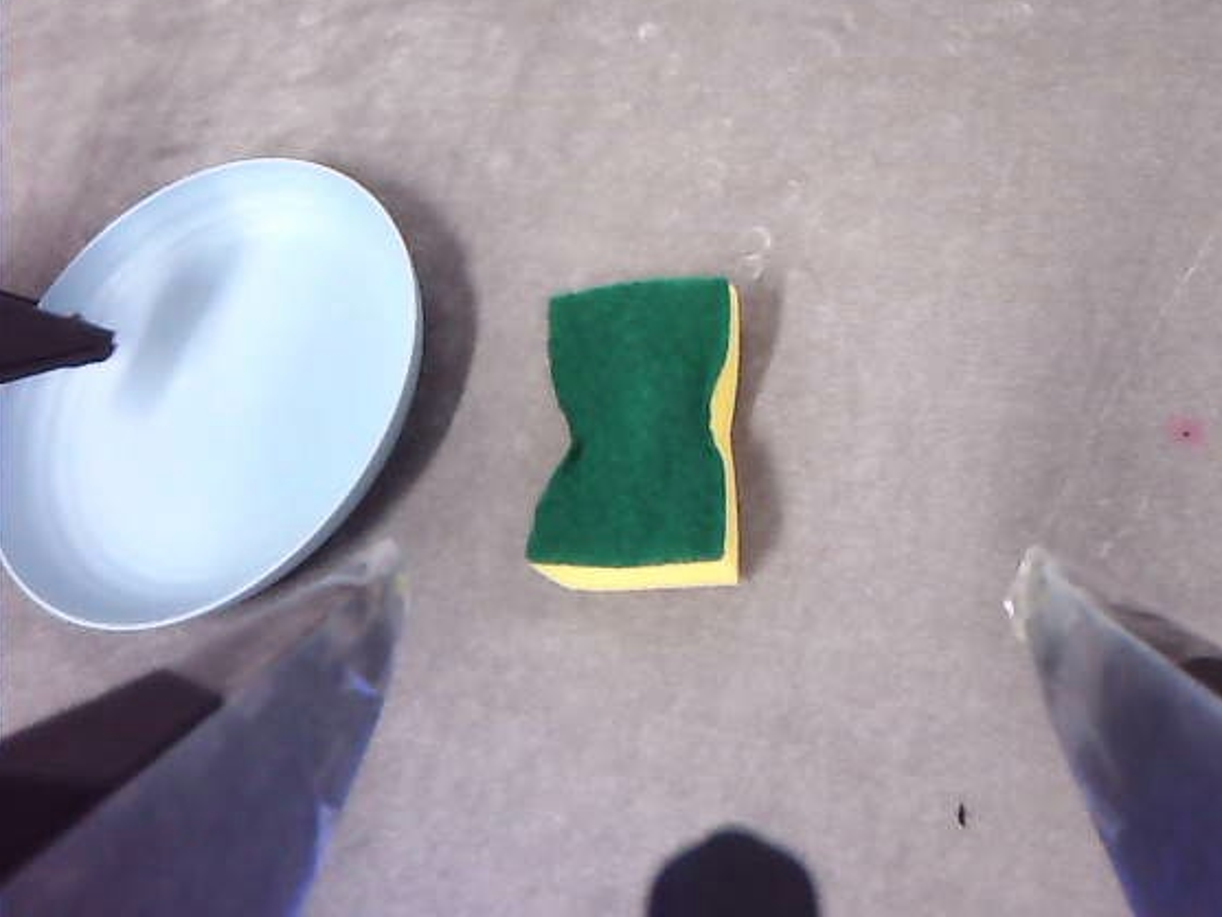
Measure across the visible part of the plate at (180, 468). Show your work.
Real size ≈ 19.5 cm
Edge pixels: (18, 581), (385, 214)
Size in the image = √((385 − 18)² + (581 − 214)²) = 519 px
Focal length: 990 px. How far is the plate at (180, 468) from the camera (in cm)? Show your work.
Distance from the camera = focal length × real size / size in the image = 990 × 19.5 / 519 = 37.2 cm
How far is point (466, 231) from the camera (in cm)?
42.0
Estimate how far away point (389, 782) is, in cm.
6.4
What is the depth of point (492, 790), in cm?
8.4
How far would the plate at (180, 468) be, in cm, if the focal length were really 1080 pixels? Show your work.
Distance from the camera = focal length × real size / size in the image = 1080 × 19.5 / 519 = 40.6 cm
